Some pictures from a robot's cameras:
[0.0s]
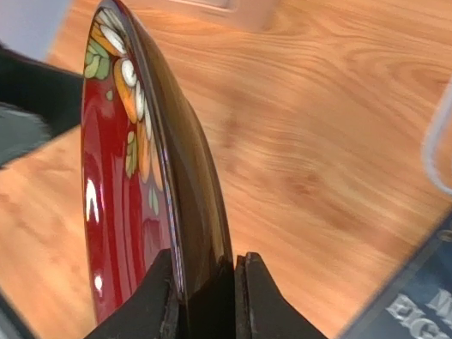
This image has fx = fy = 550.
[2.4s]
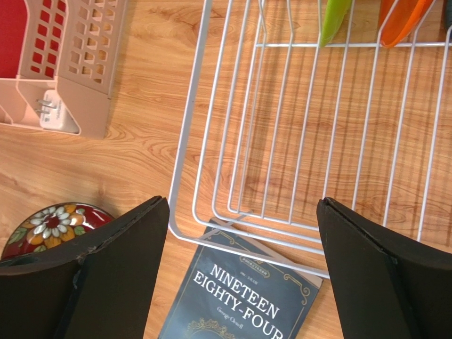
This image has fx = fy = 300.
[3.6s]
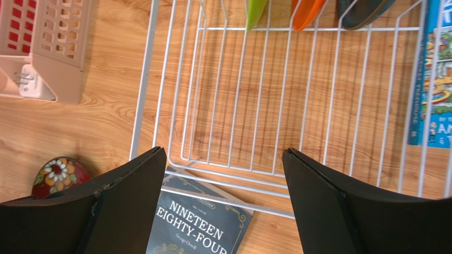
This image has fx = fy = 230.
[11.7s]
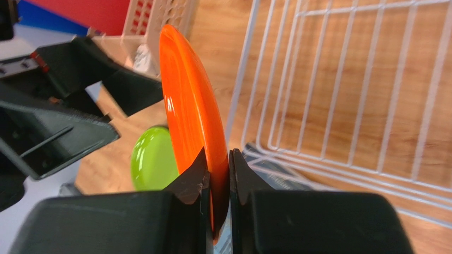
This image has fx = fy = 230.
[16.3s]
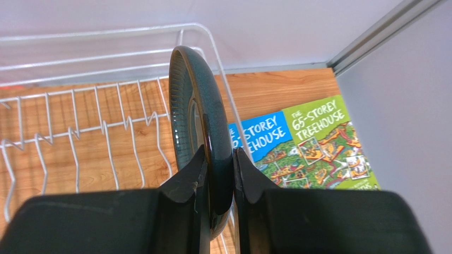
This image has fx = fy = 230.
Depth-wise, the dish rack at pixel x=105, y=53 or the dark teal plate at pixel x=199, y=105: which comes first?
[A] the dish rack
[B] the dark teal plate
[B]
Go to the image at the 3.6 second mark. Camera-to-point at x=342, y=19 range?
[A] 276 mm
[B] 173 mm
[A]
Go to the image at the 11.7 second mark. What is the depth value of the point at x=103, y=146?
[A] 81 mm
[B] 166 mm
[B]
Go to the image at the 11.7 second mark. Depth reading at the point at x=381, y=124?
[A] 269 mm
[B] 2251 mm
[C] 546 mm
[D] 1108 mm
[A]
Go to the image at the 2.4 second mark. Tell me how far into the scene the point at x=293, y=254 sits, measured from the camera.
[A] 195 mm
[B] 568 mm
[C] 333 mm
[C]
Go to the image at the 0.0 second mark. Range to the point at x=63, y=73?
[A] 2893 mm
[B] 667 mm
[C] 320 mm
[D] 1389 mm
[C]
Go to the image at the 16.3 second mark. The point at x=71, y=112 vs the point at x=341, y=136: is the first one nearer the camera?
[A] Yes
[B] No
[A]
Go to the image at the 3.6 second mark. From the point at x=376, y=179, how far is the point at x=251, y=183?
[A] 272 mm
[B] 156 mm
[B]
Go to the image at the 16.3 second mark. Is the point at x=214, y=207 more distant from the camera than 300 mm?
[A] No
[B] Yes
[A]
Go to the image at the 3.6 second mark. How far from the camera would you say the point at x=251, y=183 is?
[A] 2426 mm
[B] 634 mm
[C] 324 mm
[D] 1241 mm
[C]
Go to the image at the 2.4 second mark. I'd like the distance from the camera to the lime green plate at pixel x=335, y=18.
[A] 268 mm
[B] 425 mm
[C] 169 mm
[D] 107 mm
[A]
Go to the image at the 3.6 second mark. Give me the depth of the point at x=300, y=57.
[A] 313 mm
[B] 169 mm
[A]
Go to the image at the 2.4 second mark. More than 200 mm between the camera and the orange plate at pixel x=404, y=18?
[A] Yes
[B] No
[A]
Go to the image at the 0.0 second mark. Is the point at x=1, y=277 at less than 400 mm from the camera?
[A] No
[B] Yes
[A]
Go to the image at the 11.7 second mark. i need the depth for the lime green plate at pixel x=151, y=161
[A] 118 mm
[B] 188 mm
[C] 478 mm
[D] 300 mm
[C]
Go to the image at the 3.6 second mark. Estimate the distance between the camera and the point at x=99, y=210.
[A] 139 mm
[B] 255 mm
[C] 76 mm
[C]
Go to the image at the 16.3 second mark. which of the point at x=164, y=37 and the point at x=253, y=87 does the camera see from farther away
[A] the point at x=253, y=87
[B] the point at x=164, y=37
[A]
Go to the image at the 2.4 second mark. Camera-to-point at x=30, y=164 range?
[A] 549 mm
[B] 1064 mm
[A]
